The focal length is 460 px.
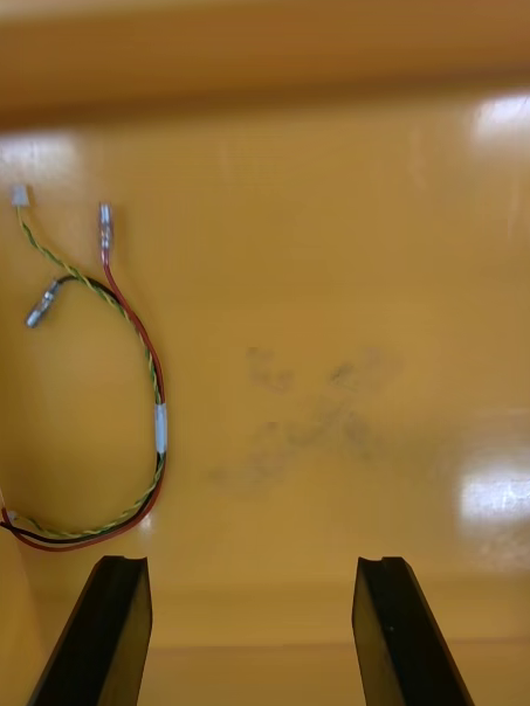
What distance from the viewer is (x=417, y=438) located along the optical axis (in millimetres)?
207

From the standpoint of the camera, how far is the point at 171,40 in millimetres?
118

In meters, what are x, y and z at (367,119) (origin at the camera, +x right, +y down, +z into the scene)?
(0.037, -0.084, 0.165)

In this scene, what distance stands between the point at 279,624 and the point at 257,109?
243 mm

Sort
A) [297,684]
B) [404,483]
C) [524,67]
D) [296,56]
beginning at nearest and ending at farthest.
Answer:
[296,56] < [524,67] < [404,483] < [297,684]

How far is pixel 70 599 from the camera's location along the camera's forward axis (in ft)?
0.774

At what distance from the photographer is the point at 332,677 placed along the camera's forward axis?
0.779ft

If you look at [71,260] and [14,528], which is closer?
[71,260]

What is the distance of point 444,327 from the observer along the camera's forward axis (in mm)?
191

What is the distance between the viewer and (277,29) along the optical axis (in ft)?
0.384

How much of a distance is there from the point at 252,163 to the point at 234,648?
0.242 meters

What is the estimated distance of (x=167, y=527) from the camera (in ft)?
0.729

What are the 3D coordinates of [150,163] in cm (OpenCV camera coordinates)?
(-4.3, -7.1, 17.0)

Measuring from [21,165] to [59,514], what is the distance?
0.516ft

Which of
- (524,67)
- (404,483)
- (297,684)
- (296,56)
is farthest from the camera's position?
(297,684)

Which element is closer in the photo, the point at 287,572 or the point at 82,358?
the point at 82,358

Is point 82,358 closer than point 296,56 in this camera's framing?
No

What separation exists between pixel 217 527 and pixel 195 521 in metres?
0.011

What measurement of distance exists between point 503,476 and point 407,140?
6.03 inches

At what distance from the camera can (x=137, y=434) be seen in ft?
0.675

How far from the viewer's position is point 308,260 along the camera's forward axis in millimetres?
181

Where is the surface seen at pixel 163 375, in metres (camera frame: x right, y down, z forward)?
(-0.043, 0.010, 0.197)
